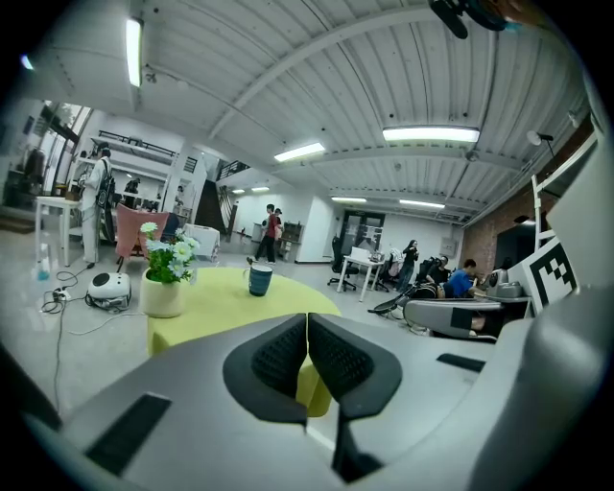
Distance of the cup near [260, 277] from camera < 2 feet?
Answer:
yes
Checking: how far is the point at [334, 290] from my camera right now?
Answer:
10.7 feet
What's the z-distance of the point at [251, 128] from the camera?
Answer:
8.9 feet
